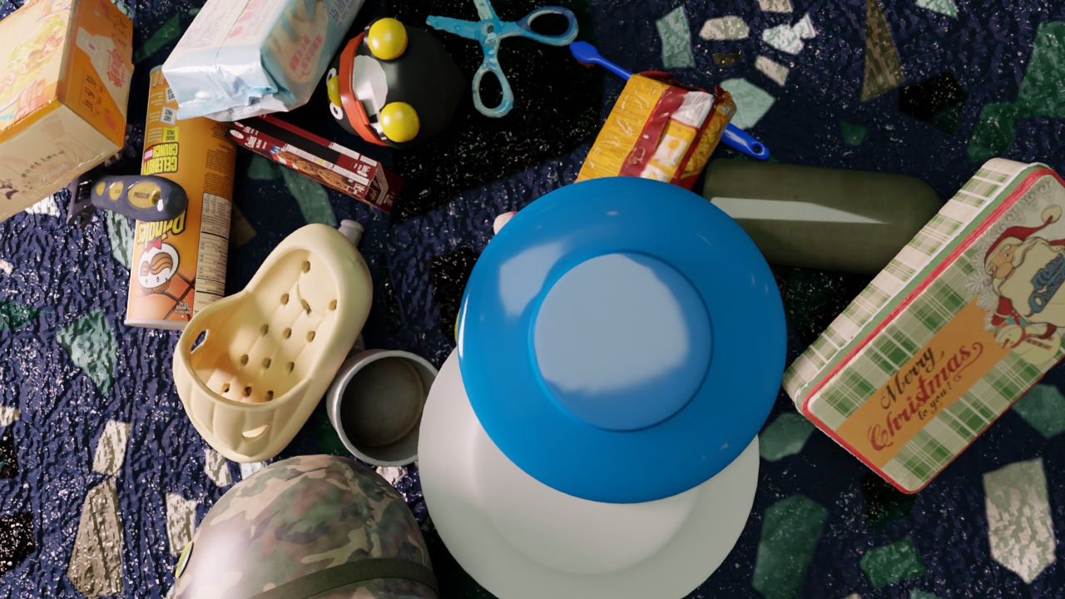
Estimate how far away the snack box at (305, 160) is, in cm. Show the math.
Edges: (232, 122), (397, 196)
True size across the line of sight ≈ 15.2 cm
Size in pixels = √((397 - 232)² + (196 - 122)²) = 181 px
Focal length ≈ 760 px
Distance = focal length × true size / size in pixels = 760 × 15.2 / 181 = 63.8 cm
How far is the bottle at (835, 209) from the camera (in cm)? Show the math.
Edges: (702, 189), (938, 211)
True size across the line of sight ≈ 16.6 cm
Size in pixels = √((938 - 702)² + (211 - 189)²) = 237 px
Distance = focal length × true size / size in pixels = 760 × 16.6 / 237 = 53.2 cm
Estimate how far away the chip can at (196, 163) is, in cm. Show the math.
Edges: (157, 67), (132, 325)
True size across the line of sight ≈ 22.2 cm
Size in pixels = √((157 - 132)² + (325 - 67)²) = 259 px
Distance = focal length × true size / size in pixels = 760 × 22.2 / 259 = 65.1 cm
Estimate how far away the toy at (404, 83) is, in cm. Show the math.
Edges: (340, 56), (454, 113)
True size across the line of sight ≈ 10.3 cm
Size in pixels = √((454 - 340)² + (113 - 56)²) = 127 px
Distance = focal length × true size / size in pixels = 760 × 10.3 / 127 = 61.6 cm
